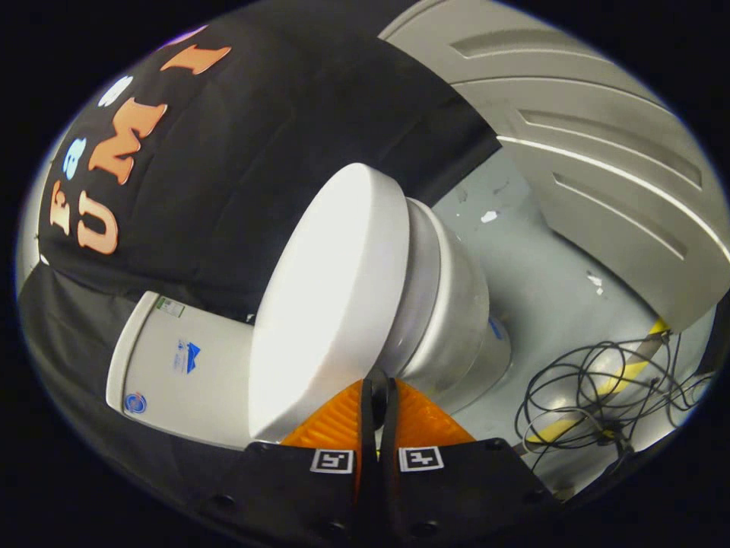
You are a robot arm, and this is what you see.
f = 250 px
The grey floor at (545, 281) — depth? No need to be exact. 0.50 m
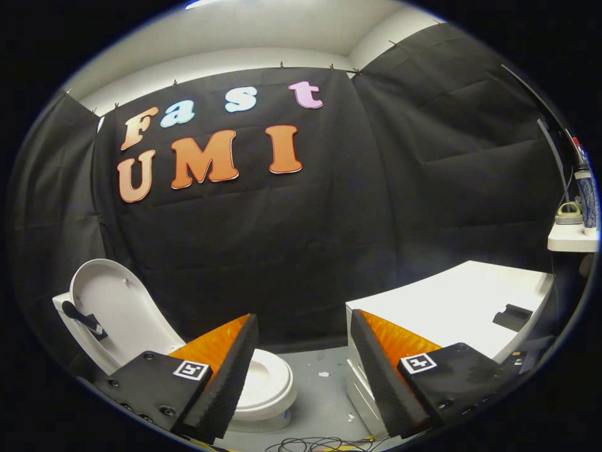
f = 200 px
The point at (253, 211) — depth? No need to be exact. 1.13 m
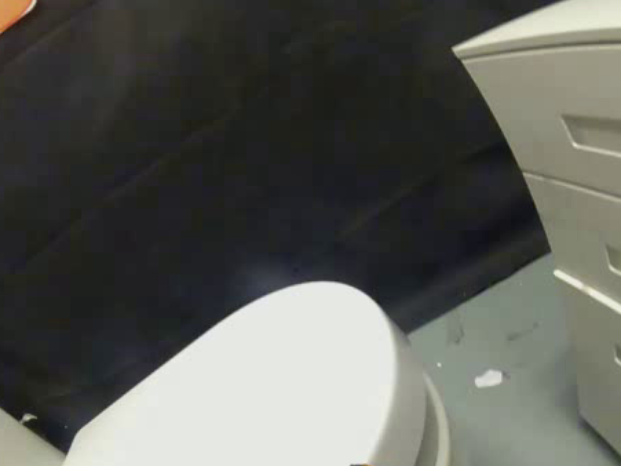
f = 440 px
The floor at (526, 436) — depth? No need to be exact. 0.65 m
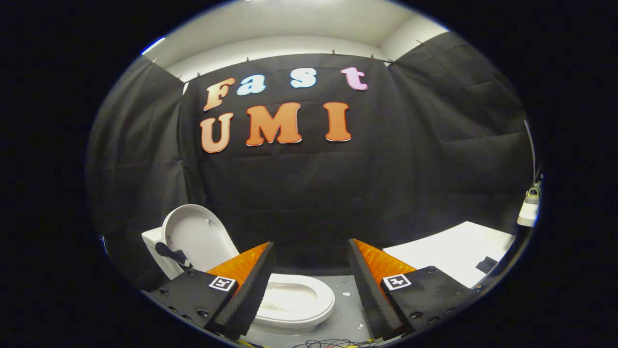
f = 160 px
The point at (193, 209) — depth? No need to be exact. 0.49 m
